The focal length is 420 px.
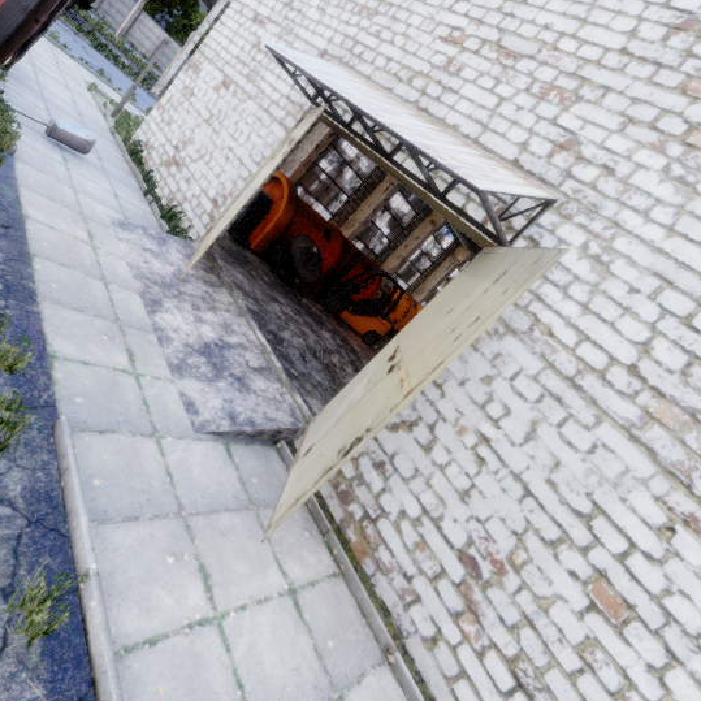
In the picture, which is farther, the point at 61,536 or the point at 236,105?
the point at 236,105

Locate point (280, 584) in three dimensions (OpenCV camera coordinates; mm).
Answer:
(-735, 2460, 4517)

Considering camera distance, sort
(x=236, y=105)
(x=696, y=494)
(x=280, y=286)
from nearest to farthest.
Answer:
(x=696, y=494) < (x=236, y=105) < (x=280, y=286)

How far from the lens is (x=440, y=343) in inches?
165

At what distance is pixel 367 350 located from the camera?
1427 cm

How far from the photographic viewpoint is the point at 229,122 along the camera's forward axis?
10416mm

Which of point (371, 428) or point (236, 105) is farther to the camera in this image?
point (236, 105)

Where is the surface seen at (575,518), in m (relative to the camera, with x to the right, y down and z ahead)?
(2.49, 1.84, 4.63)

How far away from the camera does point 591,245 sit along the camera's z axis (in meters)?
5.20

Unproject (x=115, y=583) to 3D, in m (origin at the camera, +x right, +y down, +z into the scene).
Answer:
(-1.81, 1.79, 3.33)

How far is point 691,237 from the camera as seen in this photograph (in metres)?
4.66

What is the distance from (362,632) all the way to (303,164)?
15.2 m

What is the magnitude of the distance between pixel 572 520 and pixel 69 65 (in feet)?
70.1

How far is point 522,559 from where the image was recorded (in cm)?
480

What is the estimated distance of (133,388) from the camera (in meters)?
5.09

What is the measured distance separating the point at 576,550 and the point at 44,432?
5.44 m

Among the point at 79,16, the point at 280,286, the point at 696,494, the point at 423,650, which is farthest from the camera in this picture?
the point at 79,16

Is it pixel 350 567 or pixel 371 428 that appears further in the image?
pixel 350 567

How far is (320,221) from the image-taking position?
46.4 feet

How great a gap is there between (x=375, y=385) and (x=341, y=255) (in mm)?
10847

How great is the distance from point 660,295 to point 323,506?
5.12 metres

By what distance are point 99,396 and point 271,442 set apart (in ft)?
8.33

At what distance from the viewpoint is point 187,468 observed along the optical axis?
15.7 feet
